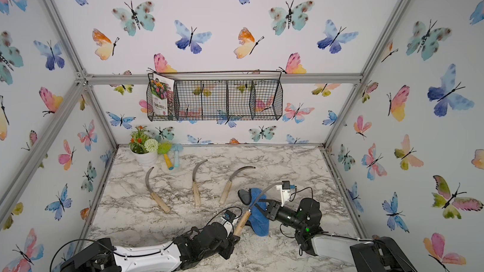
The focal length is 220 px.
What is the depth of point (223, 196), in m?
1.01
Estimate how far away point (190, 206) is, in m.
1.00
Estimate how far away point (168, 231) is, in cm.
92.0
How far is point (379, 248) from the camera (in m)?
0.50
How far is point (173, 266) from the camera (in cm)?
56.7
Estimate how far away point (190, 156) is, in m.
1.19
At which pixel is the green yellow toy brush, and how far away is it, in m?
(164, 148), 1.201 m
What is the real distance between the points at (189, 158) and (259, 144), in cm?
41.0
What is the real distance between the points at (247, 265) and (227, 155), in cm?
55.5
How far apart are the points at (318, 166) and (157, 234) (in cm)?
84.7
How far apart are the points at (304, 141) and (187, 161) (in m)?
0.67
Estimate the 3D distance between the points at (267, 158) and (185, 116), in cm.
47.7
